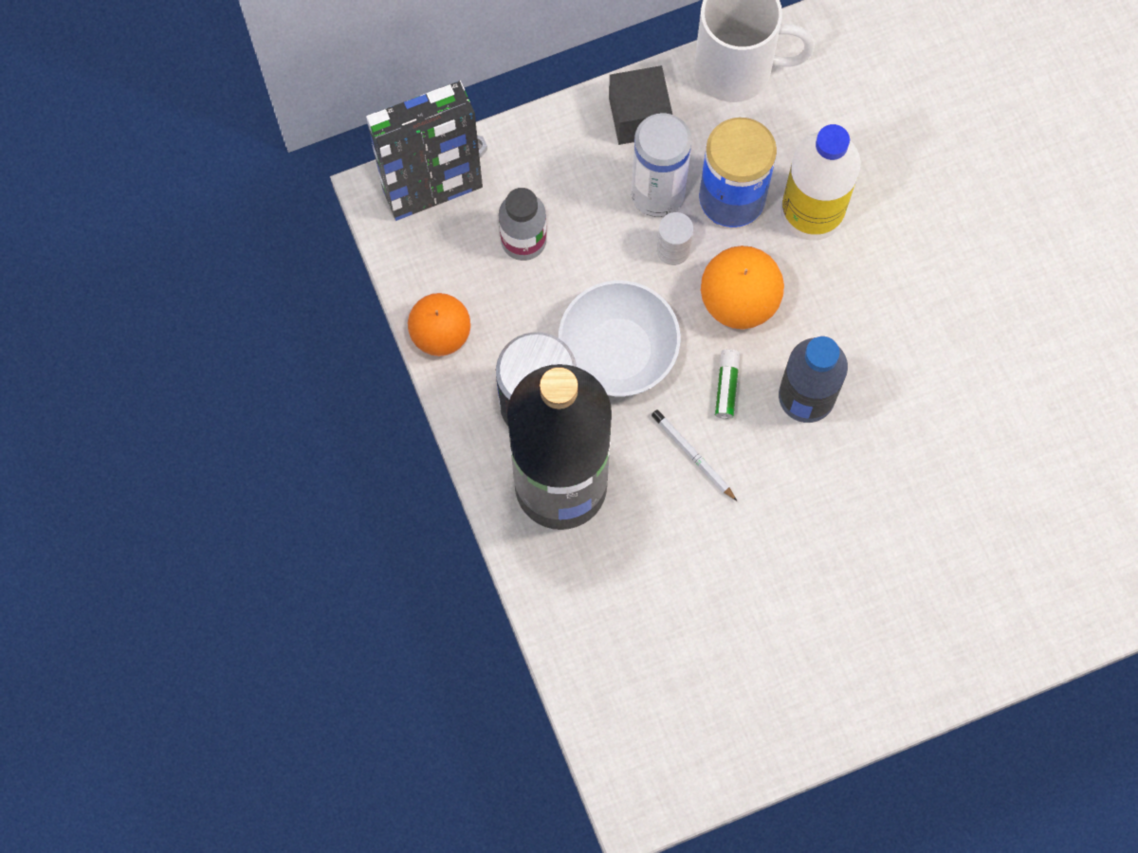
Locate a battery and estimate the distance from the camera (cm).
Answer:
(727, 384), 196.4 cm

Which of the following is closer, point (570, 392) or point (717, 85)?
point (570, 392)

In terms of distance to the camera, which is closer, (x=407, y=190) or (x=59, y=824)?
(x=407, y=190)

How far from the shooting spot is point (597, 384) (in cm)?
173.2

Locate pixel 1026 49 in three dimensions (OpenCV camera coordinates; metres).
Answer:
(0.463, -0.381, 2.084)

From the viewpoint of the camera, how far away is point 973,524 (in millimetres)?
1943

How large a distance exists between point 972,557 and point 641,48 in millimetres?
1103

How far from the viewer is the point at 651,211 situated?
2.017m

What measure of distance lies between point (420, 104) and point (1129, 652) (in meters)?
0.827

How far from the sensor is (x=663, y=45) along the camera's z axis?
2792 millimetres

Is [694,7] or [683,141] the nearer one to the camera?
[683,141]

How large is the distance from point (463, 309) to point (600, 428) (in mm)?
296

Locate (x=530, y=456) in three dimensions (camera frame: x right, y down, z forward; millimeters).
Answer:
(-32, 25, 1724)

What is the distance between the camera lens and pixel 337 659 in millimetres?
2554

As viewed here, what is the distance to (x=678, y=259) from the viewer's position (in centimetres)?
200.4

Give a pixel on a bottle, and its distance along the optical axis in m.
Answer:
(820,183), 1.905 m

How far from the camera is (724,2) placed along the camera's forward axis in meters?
2.017

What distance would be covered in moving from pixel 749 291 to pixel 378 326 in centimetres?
85.2

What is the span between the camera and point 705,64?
2.024 meters
